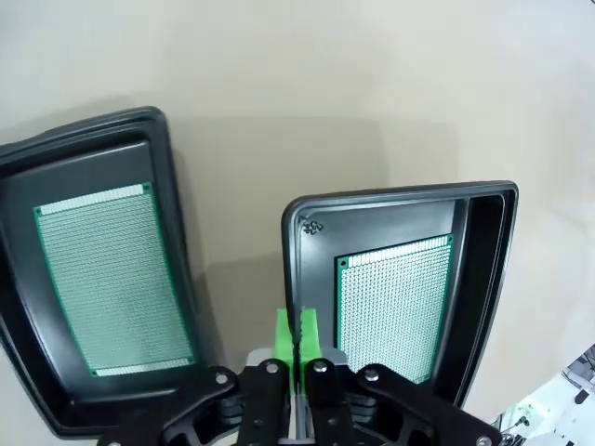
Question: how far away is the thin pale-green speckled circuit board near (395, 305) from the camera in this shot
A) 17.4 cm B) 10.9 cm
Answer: A) 17.4 cm

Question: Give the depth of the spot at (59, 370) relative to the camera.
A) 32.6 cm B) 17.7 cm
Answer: B) 17.7 cm

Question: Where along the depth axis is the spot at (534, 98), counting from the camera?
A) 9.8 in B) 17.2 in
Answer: A) 9.8 in

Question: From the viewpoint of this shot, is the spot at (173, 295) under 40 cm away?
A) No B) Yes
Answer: B) Yes

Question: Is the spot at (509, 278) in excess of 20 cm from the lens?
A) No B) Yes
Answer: B) Yes

